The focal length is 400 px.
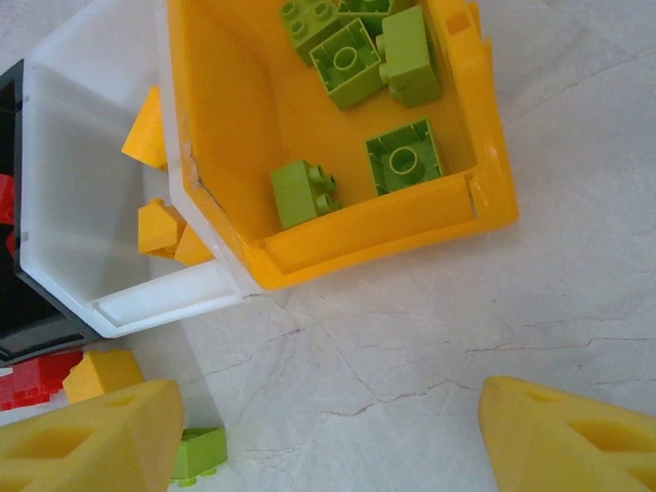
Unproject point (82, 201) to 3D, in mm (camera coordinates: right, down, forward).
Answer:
(-147, -28, 244)

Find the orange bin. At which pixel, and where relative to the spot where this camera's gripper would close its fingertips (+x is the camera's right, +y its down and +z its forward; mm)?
(226, 124), offset (-48, -94, 99)

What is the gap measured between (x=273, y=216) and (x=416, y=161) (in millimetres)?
74

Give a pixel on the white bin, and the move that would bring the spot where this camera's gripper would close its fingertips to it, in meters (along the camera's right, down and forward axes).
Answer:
(82, 195), offset (-0.149, -0.067, 0.152)

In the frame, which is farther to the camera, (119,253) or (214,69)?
(119,253)

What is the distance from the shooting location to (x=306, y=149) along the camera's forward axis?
0.235 meters

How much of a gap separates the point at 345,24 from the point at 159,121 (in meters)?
0.127

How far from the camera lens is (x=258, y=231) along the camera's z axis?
186 millimetres

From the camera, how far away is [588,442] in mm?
62

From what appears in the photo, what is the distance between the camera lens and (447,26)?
13.0cm

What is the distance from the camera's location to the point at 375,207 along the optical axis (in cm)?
16.6

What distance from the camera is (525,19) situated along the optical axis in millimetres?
194

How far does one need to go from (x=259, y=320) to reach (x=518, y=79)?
7.31 inches

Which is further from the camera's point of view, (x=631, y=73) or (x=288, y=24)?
(x=288, y=24)

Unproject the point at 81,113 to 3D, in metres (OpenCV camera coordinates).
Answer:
(-0.157, -0.087, 0.260)

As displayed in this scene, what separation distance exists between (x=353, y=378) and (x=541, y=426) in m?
0.145

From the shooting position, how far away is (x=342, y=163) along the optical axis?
0.731 feet

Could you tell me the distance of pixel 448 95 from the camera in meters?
0.201

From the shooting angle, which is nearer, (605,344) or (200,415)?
(605,344)
